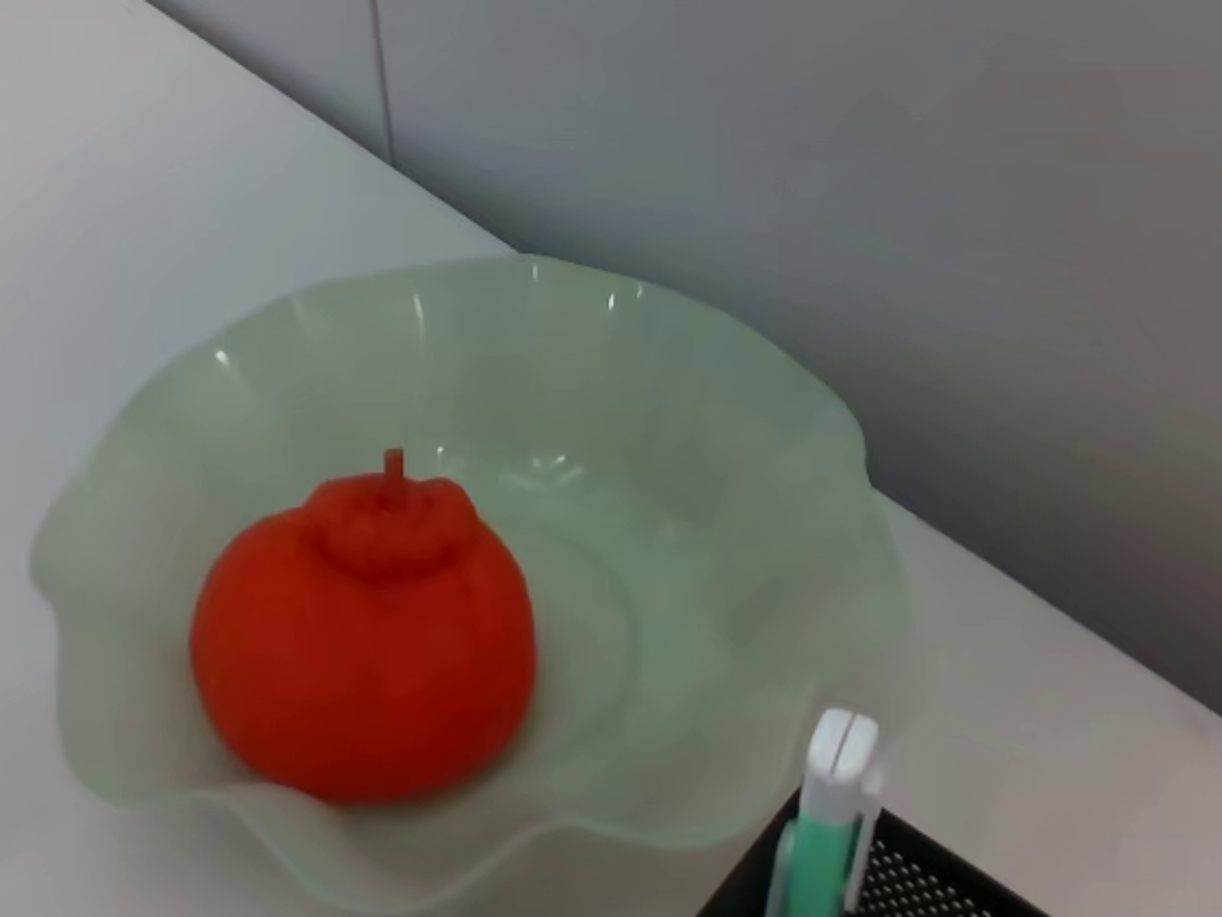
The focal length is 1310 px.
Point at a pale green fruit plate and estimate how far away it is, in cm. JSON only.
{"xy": [668, 473], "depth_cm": 40.2}
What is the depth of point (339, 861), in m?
0.287
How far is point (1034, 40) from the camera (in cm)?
32.6
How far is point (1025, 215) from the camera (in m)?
0.354
